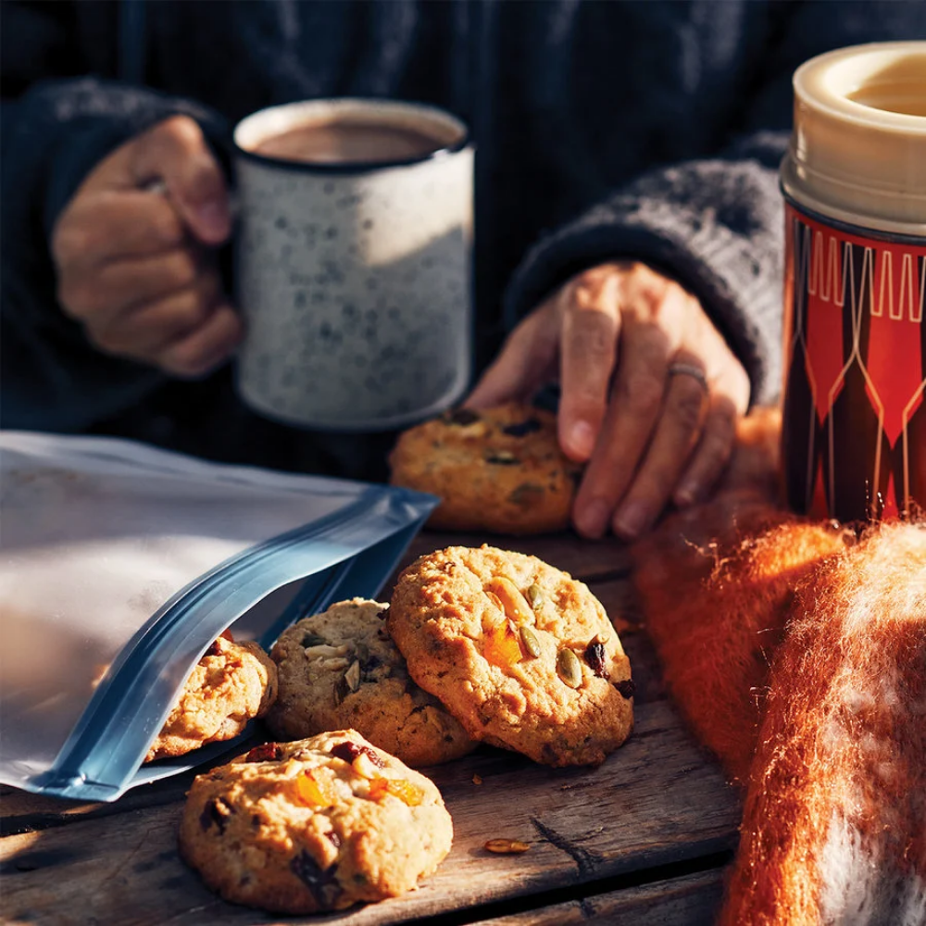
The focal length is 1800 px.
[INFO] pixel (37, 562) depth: 51.4 centimetres
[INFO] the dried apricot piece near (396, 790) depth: 45.9 centimetres
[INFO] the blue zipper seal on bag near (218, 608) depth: 49.9 centimetres
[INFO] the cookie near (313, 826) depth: 44.5 centimetres
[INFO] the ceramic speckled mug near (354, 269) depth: 65.5 centimetres
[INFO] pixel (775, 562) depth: 53.2 centimetres
